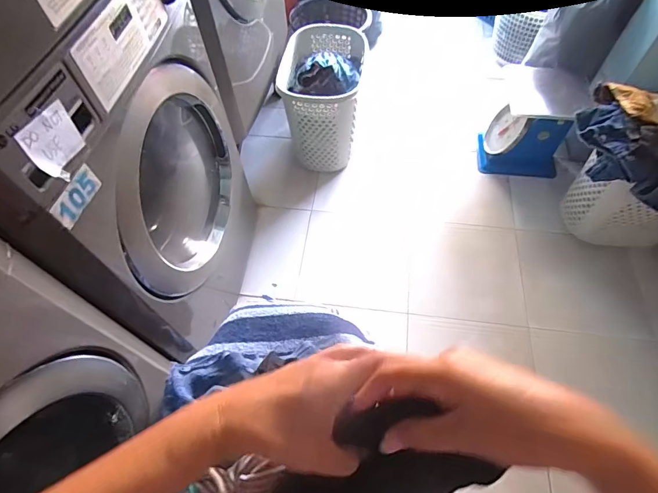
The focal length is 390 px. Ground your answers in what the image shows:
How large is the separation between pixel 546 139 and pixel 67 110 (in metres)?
1.499

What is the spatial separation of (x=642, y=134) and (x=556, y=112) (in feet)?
1.639

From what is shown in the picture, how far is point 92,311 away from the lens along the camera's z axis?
0.712m

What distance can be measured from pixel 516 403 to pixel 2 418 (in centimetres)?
62.0

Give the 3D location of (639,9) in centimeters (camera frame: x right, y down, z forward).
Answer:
(96.6, -73.7, 121.8)

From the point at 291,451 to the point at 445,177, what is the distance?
151.6 centimetres

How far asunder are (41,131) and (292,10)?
1.396 m

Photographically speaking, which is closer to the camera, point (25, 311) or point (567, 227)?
point (25, 311)

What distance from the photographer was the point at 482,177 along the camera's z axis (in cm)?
158.8

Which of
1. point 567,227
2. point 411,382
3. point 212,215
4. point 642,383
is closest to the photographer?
point 411,382

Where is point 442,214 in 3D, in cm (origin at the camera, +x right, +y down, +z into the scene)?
(44.2, -12.6, 152.7)

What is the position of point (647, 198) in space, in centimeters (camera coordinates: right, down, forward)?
(83.7, -12.6, 103.0)

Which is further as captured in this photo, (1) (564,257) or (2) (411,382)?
(1) (564,257)

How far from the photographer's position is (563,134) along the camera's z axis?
1429mm

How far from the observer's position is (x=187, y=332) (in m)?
1.132

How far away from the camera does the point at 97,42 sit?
565 millimetres

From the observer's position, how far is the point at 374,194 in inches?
62.59

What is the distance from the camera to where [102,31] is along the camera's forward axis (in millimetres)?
572

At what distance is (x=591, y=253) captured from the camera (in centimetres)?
138.2

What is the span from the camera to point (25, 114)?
47.5 cm

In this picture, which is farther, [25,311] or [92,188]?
[92,188]

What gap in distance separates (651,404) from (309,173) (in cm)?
137.9

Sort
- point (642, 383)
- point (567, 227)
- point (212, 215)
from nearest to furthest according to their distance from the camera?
1. point (212, 215)
2. point (642, 383)
3. point (567, 227)
